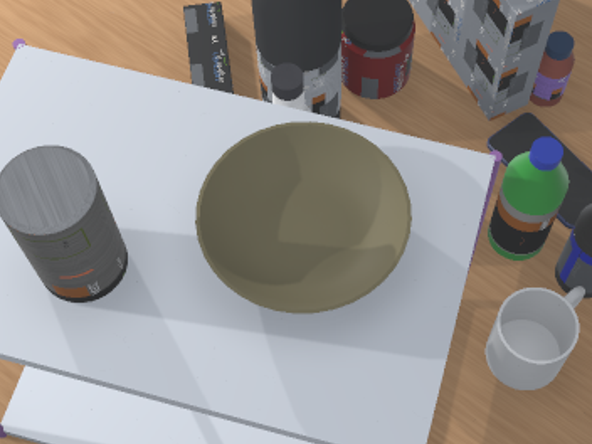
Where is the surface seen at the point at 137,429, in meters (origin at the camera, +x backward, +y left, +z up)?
(-1.020, 0.157, -0.206)

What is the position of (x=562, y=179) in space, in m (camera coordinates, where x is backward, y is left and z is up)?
(-0.990, -0.259, 0.042)

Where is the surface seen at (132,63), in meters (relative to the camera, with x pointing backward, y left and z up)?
(-1.239, 0.194, 0.188)

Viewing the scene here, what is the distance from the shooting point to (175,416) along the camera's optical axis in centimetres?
102.5

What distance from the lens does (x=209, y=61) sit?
1.19m

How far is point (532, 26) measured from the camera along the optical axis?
1.05m

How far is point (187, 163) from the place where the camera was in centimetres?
81.9

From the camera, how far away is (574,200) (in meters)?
1.13

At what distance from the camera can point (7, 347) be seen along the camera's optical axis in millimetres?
754

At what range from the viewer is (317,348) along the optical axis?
74.5 cm

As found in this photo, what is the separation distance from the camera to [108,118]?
2.756 ft

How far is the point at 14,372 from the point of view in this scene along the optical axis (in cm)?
106.7
